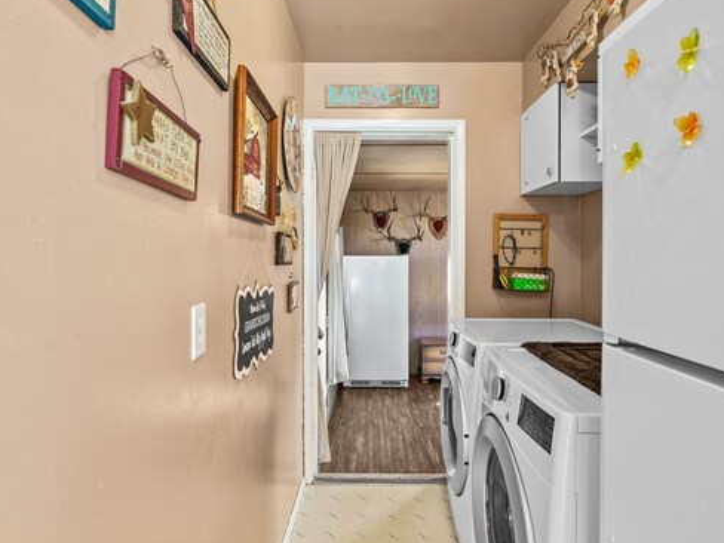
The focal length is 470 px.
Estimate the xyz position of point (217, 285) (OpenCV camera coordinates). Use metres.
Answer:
(-0.37, 0.03, 1.17)

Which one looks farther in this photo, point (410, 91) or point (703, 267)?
point (410, 91)

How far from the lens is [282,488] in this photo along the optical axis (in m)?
2.05

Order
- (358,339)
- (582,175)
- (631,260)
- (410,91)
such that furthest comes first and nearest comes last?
1. (358,339)
2. (410,91)
3. (582,175)
4. (631,260)

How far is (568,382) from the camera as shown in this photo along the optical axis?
1248mm

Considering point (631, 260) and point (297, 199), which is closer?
point (631, 260)

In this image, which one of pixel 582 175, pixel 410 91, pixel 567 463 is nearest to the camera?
pixel 567 463

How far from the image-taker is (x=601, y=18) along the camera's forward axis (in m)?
1.77

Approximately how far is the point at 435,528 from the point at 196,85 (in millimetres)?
2198

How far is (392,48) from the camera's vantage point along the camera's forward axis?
7.94 ft

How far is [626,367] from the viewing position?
698 millimetres

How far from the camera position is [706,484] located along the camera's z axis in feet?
1.75

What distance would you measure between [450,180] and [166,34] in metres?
2.03

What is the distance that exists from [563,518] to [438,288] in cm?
471

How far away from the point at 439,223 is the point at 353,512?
3726mm

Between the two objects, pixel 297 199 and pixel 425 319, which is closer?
pixel 297 199

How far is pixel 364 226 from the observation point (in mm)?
5594

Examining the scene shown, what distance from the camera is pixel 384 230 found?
5.61 meters

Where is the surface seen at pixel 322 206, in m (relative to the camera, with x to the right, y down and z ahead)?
(-0.24, -0.40, 2.86)

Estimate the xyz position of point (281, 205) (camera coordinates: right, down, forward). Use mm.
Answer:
(-339, -278, 1942)

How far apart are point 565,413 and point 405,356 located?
3965mm

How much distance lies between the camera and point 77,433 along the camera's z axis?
0.62 meters

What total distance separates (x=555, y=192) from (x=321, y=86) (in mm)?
1407
